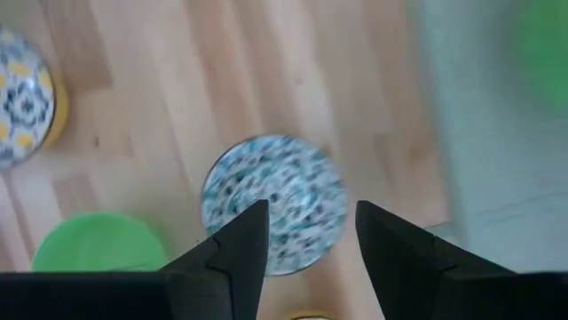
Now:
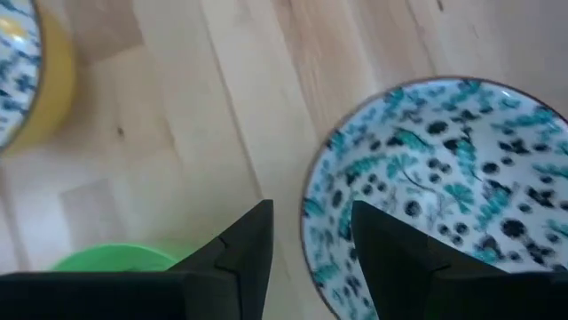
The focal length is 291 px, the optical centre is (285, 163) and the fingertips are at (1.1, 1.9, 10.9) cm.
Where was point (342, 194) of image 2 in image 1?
[232, 188]
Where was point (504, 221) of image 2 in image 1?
[317, 205]
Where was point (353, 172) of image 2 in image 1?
[240, 176]
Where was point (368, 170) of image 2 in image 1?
[249, 175]
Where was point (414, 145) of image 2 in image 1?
[275, 162]
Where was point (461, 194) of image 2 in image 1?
[300, 190]
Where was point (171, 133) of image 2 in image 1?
[132, 145]
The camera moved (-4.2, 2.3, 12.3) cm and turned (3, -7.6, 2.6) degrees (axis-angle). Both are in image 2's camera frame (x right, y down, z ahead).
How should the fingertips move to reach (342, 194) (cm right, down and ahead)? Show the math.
Match in image 1: (232, 188)
Lens distortion: small
Without the rotation = (232, 188) rotated by (-3, 7.6, -2.6) degrees = (272, 204)
Disparity in x = 272 - 342 = -70 px
Pixels from centre = 272 - 285 = -13 px
Depth = (focal length * move right - pixels from centre * move ahead) / disparity = (291 * (-4.2) - (-13) * 12.3) / (-70) = (-1222.2 - (-159.9)) / (-70) = -1062.3 / (-70) = 15.2 cm
Right of the camera = (x - centre x) * depth / focal length = (342 - 285) * 15.2 / 291 = 3.0 cm
Down from the camera = (y - centre y) * depth / focal length = (194 - 163) * 15.2 / 291 = 1.6 cm
From the fingertips = (right, down, depth) - fingertips = (3.0, 1.6, 15.2) - (1.1, 1.9, 10.9) = (1.9, -0.3, 4.3) cm
Between the fingers? no
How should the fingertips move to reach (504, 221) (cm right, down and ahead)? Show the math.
Match in image 1: (317, 205)
Lens distortion: small
Without the rotation = (317, 205) rotated by (-3, 7.6, -2.6) degrees = (360, 219)
Disparity in x = 360 - 504 = -144 px
Pixels from centre = 360 - 285 = 75 px
Depth = (focal length * move right - pixels from centre * move ahead) / disparity = (291 * (-4.2) - 75 * 12.3) / (-144) = (-1222.2 - 922.5) / (-144) = -2144.7 / (-144) = 14.9 cm
Right of the camera: about 11.4 cm
Down from the camera: about 3.0 cm
From the fingertips = (right, down, depth) - fingertips = (11.4, 3.0, 14.9) - (1.1, 1.9, 10.9) = (10.3, 1.1, 4.0) cm
Between the fingers? no
